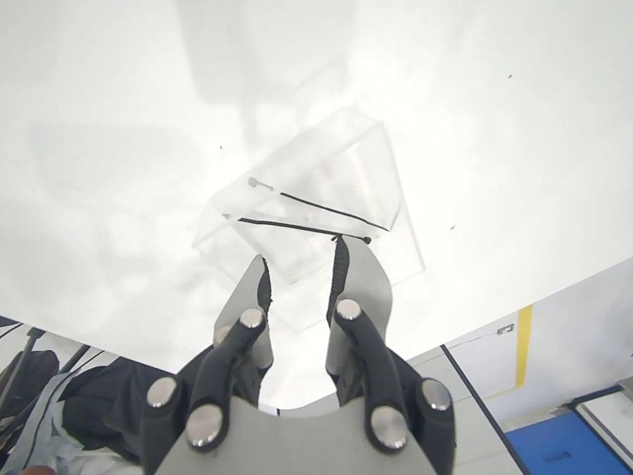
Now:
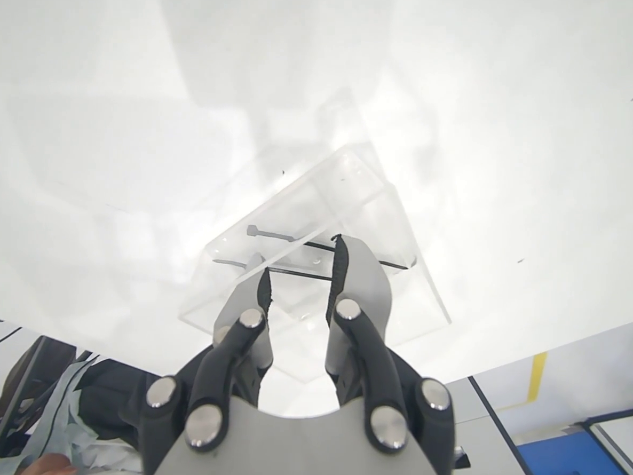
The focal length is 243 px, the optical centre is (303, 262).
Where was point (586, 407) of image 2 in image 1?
[571, 387]
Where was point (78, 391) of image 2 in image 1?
[61, 402]
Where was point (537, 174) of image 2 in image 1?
[445, 144]
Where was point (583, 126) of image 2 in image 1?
[473, 99]
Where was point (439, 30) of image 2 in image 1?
[330, 17]
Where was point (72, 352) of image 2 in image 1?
[55, 365]
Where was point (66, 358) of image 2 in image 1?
[49, 372]
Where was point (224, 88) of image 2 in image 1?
[154, 70]
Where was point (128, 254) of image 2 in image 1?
[86, 230]
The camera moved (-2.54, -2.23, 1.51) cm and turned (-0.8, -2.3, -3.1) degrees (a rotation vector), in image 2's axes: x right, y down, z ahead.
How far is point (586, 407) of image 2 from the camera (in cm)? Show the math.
Match in image 1: (571, 387)
Lens distortion: small
Corrected for the turn = (571, 387) rotated by (0.8, 2.3, 3.1) degrees = (584, 403)
Disparity in y = 403 − 407 = -4 px, too small to triangulate
Depth ≈ 257.6 cm
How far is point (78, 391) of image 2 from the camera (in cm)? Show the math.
Match in image 1: (61, 402)
Lens distortion: too large to triangulate
Depth ≈ 66.6 cm
